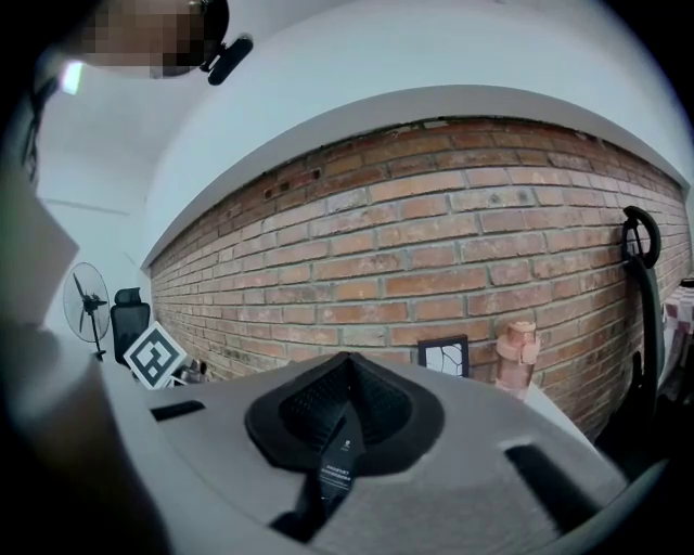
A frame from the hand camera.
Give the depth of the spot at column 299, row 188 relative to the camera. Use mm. Approximately 458 mm
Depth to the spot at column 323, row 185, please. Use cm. Approximately 43.0 cm
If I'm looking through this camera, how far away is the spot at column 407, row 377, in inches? Approximately 2.8 in
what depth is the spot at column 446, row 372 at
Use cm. Approximately 29.4 cm
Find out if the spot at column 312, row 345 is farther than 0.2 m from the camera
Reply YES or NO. YES
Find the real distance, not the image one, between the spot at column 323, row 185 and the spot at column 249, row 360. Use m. Approximately 0.660 m
